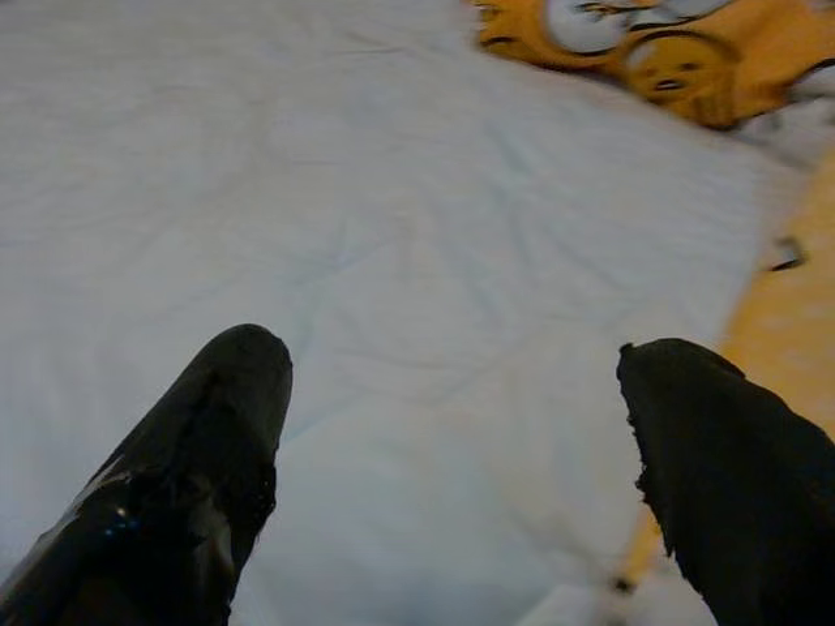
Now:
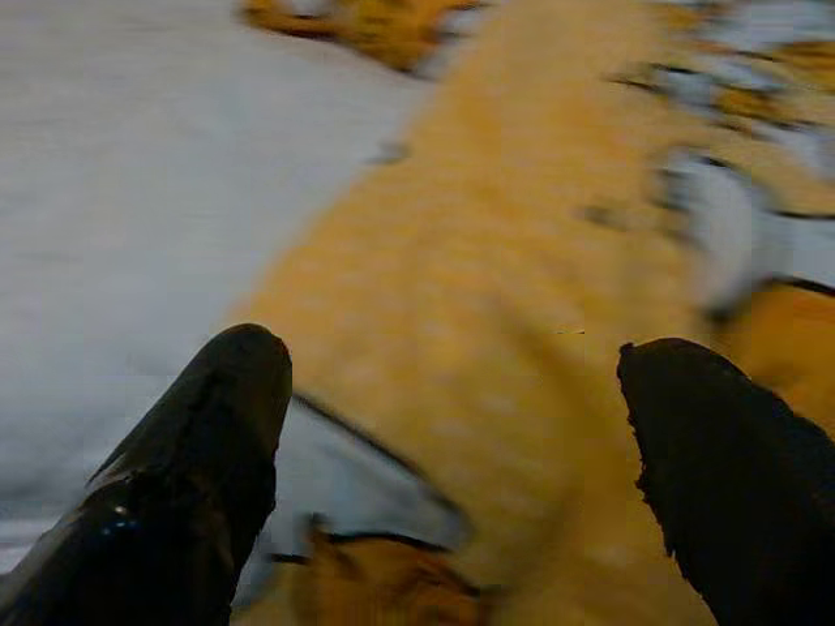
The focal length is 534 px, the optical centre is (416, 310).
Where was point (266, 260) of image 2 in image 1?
hidden
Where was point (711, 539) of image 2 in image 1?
on the gripper
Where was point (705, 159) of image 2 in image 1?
out of view
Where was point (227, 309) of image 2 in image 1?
hidden
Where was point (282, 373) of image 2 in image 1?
on the gripper
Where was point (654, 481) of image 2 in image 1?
on the gripper
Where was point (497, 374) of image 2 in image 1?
out of view
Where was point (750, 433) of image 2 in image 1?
on the gripper
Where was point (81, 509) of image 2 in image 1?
on the gripper
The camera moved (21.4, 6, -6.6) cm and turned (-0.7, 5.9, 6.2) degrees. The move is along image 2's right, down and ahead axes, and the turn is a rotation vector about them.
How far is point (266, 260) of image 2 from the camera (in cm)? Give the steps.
In image 1: hidden, so can't triangulate
Estimated depth ≈ 35.2 cm
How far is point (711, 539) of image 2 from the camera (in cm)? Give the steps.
In image 1: it moves with the camera, so can't triangulate
Estimated depth ≈ 7.4 cm
